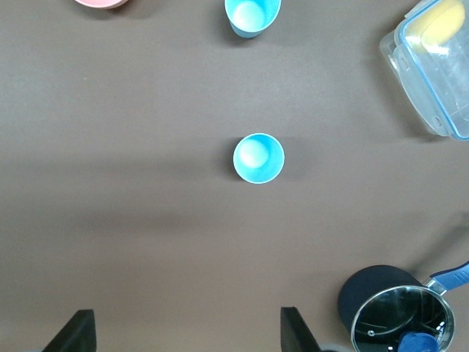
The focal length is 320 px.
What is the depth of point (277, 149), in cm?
53.3
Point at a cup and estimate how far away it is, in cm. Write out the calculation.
Pixel: (250, 16)
Endpoints: (229, 19), (274, 19)
Size in the image = 274 - 229 = 45 px
True size: about 7.6 cm
Depth = focal length * true size / size in the image = 320 * 7.6 / 45 = 54.0 cm
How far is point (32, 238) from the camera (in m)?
0.627
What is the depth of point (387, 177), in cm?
58.3
